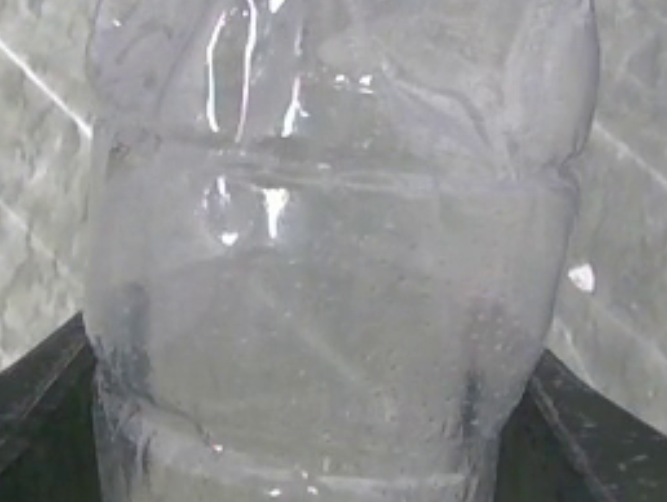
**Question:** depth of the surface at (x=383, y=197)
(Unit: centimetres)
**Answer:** About 8.7 cm.

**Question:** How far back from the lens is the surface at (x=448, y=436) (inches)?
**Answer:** Maybe 3.7 in.

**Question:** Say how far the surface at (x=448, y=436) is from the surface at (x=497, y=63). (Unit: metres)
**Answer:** Roughly 0.034 m.

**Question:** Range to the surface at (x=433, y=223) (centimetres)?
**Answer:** It's about 8.9 cm away.

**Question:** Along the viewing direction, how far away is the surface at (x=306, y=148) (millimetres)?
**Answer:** 86 mm or so.

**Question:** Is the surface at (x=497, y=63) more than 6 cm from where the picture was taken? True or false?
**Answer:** True

